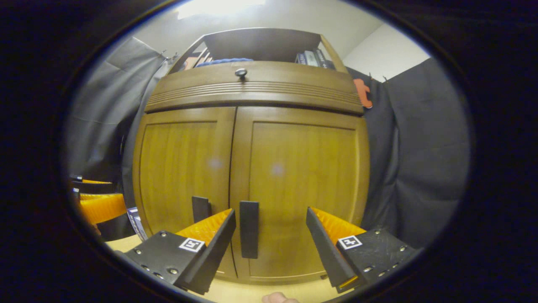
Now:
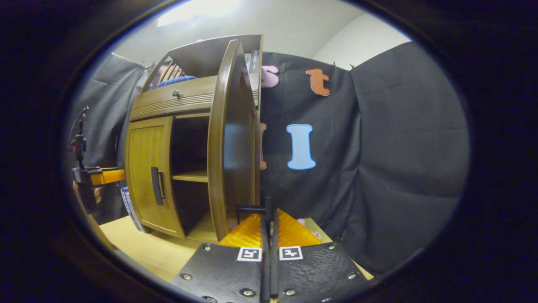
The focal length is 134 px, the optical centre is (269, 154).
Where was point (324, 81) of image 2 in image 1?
[366, 92]
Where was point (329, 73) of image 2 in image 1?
[368, 84]
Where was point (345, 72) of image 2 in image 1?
[380, 84]
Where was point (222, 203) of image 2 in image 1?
moved
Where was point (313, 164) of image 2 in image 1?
hidden
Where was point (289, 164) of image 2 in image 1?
hidden
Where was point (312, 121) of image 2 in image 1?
hidden
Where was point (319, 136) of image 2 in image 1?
hidden
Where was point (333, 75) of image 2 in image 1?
[371, 87]
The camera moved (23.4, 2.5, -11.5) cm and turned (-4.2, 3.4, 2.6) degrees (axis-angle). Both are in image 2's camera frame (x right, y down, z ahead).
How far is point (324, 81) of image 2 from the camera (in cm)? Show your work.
In image 1: (366, 92)
Lens distortion: too large to triangulate
Depth by eye ≈ 83.4 cm
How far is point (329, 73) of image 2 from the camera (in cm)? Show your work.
In image 1: (368, 84)
Lens distortion: too large to triangulate
Depth by eye ≈ 84.5 cm
